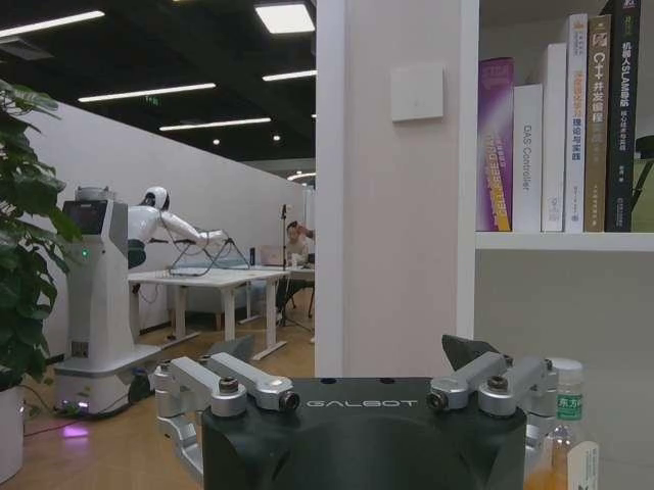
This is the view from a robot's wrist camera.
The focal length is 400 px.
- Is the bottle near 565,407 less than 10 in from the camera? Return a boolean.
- False
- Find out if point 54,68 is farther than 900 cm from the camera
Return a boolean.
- False
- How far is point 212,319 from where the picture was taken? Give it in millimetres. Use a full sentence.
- In this image, the depth of point 212,319 is roughly 4639 mm.
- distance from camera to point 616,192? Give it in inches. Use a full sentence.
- From the viewpoint of this photo, point 616,192 is 16.7 in away.
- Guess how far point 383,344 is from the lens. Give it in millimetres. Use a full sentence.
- Relative to the camera, point 383,344 sits at a depth of 705 mm.
